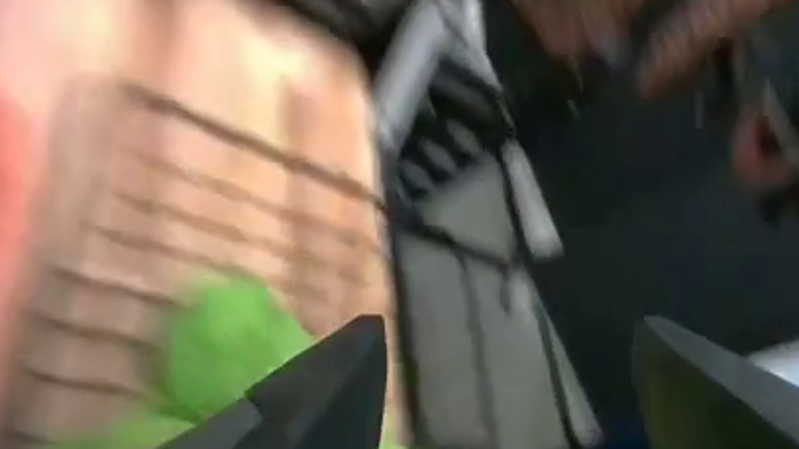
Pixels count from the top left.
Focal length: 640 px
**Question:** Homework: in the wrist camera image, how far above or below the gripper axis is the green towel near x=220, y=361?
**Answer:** down 4.7 inches

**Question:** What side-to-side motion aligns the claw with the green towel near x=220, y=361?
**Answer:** left 5.4 inches

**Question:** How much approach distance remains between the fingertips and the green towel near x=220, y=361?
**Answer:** 7.7 inches

